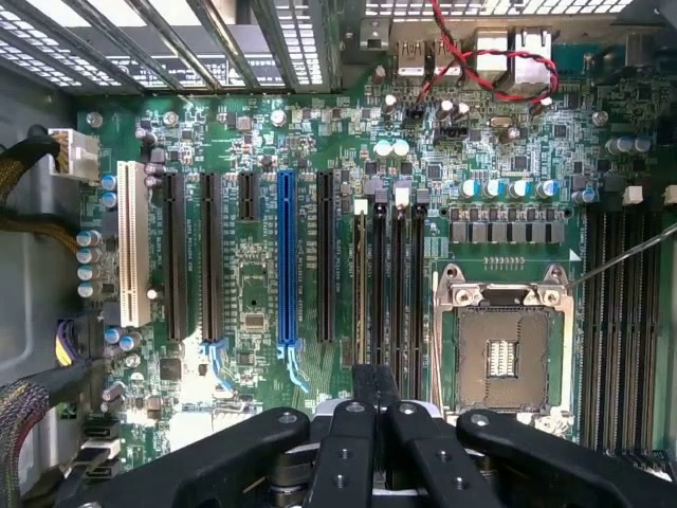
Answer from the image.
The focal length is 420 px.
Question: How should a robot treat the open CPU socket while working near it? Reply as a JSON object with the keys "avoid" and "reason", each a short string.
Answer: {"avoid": "touching the contacts inside the socket", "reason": "they are delicate and can bend or get dirty"}

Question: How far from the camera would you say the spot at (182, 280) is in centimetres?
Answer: 22.1 cm

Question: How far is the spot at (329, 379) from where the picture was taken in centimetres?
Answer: 22.7 cm

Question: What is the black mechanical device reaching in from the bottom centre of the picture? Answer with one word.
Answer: Gripper

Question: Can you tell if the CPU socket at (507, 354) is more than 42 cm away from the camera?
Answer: no

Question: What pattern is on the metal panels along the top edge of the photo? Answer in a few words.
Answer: Rows of small holes

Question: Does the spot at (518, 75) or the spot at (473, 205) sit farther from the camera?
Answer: the spot at (473, 205)

